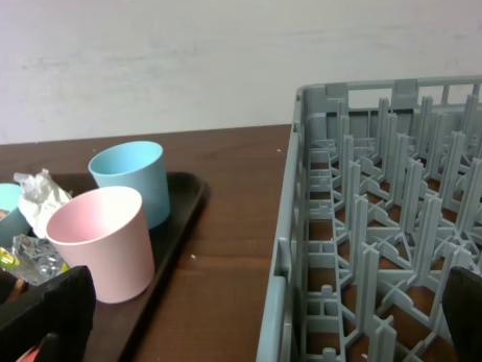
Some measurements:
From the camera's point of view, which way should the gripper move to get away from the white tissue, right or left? right
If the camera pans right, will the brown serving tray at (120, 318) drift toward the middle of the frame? no
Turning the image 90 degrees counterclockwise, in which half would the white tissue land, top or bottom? bottom
